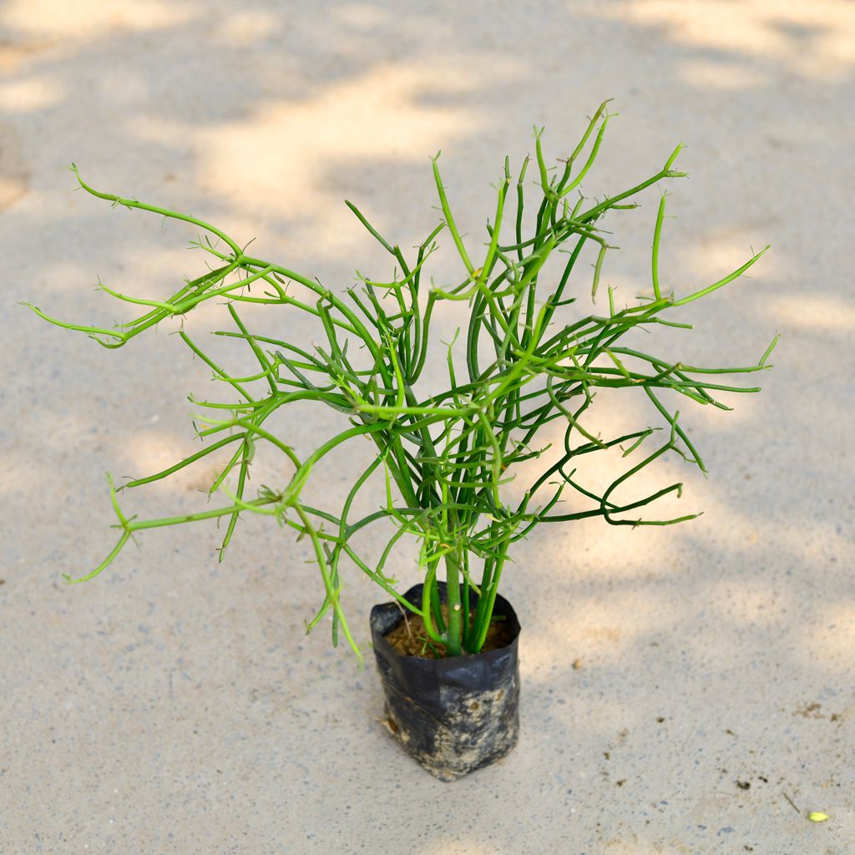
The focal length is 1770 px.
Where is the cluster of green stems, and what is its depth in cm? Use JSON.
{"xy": [452, 422], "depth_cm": 117.4}
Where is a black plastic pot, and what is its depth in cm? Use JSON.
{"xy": [450, 697], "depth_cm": 135.2}
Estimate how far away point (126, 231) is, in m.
1.987
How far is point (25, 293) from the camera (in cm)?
189.8
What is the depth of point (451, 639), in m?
1.352
